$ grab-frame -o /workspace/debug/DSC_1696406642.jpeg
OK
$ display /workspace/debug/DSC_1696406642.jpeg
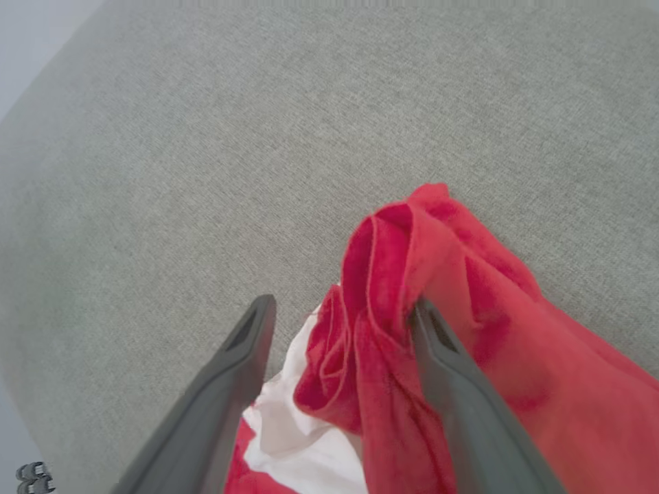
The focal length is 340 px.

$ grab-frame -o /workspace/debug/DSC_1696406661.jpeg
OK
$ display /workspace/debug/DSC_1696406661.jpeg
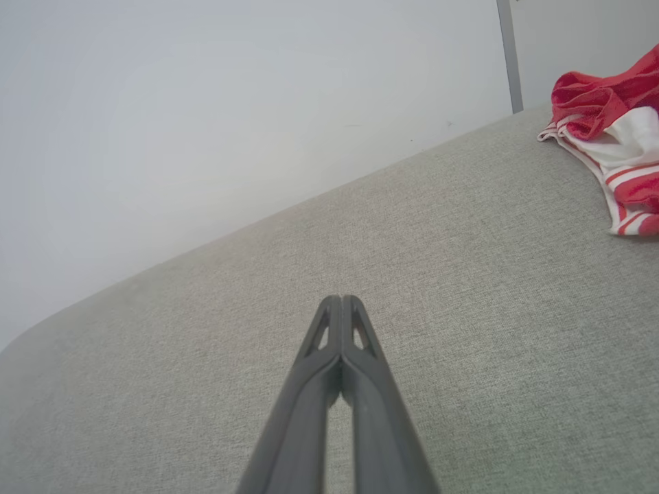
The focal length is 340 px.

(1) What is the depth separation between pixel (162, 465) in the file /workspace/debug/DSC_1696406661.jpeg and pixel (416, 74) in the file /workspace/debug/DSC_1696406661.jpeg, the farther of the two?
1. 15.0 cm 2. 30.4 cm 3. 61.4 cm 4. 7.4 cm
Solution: 2.
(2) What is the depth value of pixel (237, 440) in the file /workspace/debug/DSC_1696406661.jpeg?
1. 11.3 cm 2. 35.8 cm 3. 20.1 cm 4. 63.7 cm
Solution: 3.
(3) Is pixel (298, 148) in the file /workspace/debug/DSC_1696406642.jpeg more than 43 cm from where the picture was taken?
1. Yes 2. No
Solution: 2.
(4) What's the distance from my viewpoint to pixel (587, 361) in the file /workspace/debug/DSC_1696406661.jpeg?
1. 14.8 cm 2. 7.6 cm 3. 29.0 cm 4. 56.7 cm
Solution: 1.
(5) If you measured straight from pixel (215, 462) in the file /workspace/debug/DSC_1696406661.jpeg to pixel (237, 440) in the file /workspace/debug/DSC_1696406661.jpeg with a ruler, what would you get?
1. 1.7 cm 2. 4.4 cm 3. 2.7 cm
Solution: 1.
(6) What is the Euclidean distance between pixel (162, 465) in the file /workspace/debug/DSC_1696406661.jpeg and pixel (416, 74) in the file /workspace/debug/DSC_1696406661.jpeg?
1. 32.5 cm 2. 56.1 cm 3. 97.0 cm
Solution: 2.
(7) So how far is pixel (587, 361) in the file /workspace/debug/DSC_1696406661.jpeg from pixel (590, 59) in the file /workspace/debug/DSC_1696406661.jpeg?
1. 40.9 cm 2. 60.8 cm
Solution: 2.
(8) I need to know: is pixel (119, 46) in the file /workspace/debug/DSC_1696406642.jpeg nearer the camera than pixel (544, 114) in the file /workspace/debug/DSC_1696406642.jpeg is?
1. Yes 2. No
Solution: 2.
